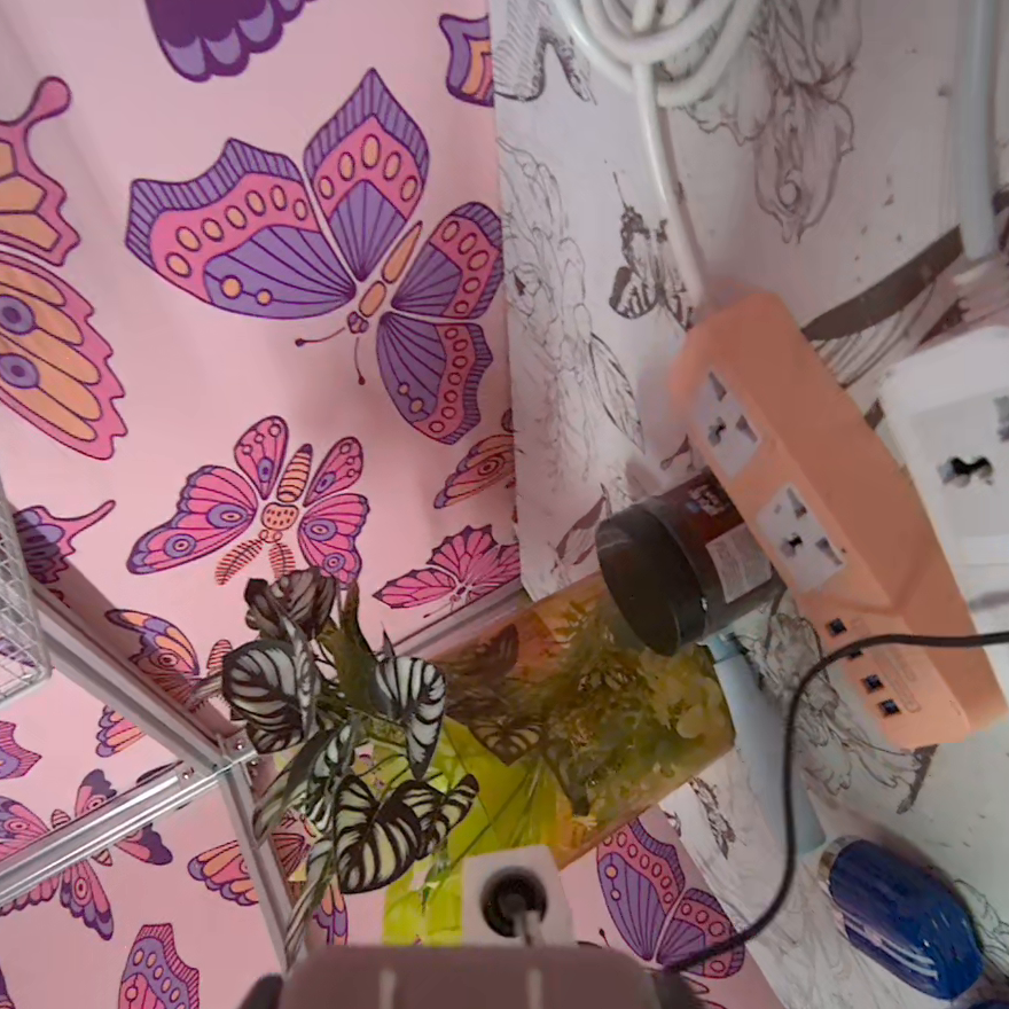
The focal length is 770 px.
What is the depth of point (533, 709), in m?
0.484
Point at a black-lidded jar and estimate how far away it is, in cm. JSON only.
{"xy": [689, 575], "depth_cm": 34.3}
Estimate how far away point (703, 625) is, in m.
0.353
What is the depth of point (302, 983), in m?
0.077
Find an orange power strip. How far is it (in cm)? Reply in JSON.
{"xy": [789, 445], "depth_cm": 26.6}
